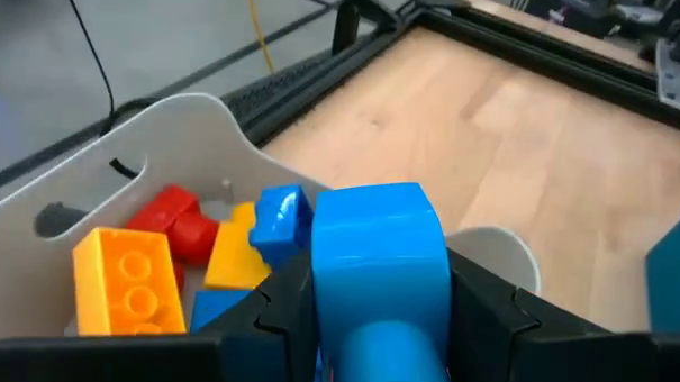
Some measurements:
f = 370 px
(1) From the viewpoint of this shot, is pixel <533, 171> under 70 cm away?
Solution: yes
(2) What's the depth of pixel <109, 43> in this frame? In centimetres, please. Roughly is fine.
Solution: 187 cm
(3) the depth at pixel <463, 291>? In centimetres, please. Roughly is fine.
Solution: 8 cm
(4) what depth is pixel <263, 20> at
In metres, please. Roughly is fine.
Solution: 2.25 m
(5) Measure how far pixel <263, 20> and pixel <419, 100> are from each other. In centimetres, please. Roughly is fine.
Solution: 220 cm
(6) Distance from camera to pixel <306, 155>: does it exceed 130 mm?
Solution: yes
